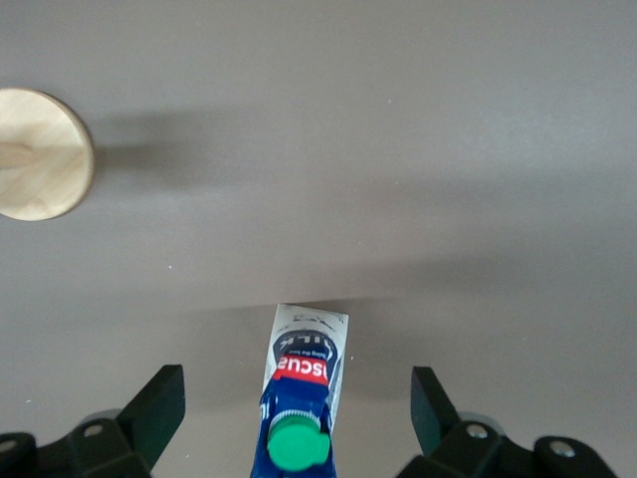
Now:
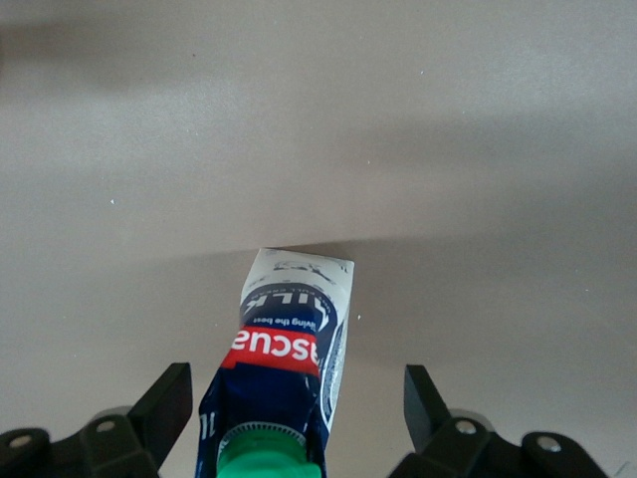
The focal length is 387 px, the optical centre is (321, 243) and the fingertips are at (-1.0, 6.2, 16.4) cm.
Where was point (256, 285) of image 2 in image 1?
[283, 331]
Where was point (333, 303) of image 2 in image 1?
[335, 344]
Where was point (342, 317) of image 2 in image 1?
[340, 354]
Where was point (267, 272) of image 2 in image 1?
[289, 322]
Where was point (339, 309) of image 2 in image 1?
[339, 348]
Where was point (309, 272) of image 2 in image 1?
[317, 322]
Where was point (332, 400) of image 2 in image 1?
[332, 417]
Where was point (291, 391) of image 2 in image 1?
[312, 393]
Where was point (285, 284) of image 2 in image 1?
[303, 330]
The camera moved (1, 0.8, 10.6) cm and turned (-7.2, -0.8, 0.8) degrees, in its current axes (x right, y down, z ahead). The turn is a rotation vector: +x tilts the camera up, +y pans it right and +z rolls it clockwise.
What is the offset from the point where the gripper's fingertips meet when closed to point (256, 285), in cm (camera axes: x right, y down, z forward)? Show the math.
Same point in image 1: (283, 331)
Lens distortion: small
Without the rotation = (283, 331) rotated by (7.2, 0.8, -0.8) degrees = (290, 281)
Shift in x = 290 − 256 = 34 px
Pixels from centre = 290 − 321 = -31 px
Depth = (focal length × move right − pixels from centre × move ahead) ÷ shift = (387 × 1 − (-31) × 10.6) ÷ 34 = (387 − (-328.6)) ÷ 34 = 715.6 ÷ 34 = 21.0 cm
Right of the camera = (x − centre x) × depth ÷ focal length = (256 − 321) × 21.0 ÷ 387 = -3.5 cm
Down from the camera = (y − centre y) × depth ÷ focal length = (285 − 243) × 21.0 ÷ 387 = 2.3 cm
Offset = (right, down, depth) − fingertips = (-3.5, 2.3, 21.0) − (-1.0, 6.2, 16.4) = (-2.5, -3.9, 4.6) cm
Between the fingers? no
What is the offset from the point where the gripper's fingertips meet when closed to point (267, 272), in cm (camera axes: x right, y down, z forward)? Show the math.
Same point in image 1: (289, 322)
Lens distortion: small
Without the rotation = (289, 322) rotated by (7.2, 0.8, -0.8) degrees = (296, 273)
Shift in x = 296 − 267 = 29 px
Pixels from centre = 296 − 321 = -25 px
Depth = (focal length × move right − pixels from centre × move ahead) ÷ shift = (387 × 1 − (-25) × 10.6) ÷ 29 = (387 − (-265)) ÷ 29 = 652 ÷ 29 = 22.5 cm
Right of the camera = (x − centre x) × depth ÷ focal length = (267 − 321) × 22.5 ÷ 387 = -3.1 cm
Down from the camera = (y − centre y) × depth ÷ focal length = (272 − 243) × 22.5 ÷ 387 = 1.7 cm
Offset = (right, down, depth) − fingertips = (-3.1, 1.7, 22.5) − (-1.0, 6.2, 16.4) = (-2.1, -4.5, 6.1) cm
Between the fingers? no
